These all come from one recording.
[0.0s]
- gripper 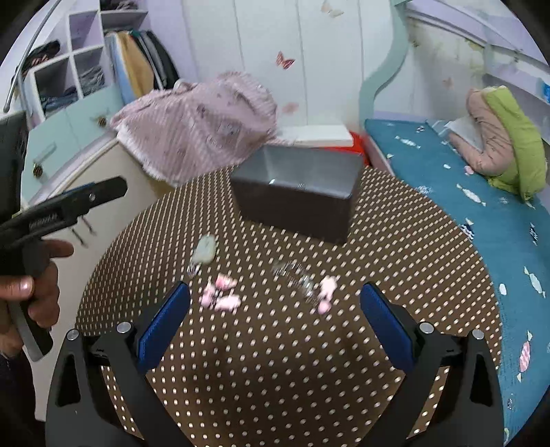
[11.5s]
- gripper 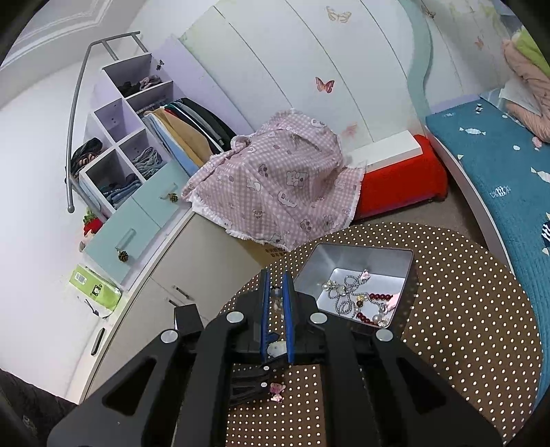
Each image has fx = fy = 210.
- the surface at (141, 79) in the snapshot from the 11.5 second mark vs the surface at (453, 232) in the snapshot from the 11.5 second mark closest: the surface at (453, 232) in the snapshot from the 11.5 second mark
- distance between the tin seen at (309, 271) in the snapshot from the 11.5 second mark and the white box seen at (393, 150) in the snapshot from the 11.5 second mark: 1.104m
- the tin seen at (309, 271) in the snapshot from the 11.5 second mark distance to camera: 0.291m
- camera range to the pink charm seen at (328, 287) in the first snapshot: 0.190m
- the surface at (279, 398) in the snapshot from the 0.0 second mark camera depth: 0.127m
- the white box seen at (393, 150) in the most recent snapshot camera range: 1.042m
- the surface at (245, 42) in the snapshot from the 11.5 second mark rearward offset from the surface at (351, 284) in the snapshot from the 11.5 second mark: 0.719m
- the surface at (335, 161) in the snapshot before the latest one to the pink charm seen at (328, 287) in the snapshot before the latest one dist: 0.144m
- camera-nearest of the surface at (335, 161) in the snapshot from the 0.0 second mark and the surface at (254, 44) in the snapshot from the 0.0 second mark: the surface at (335, 161) in the snapshot from the 0.0 second mark
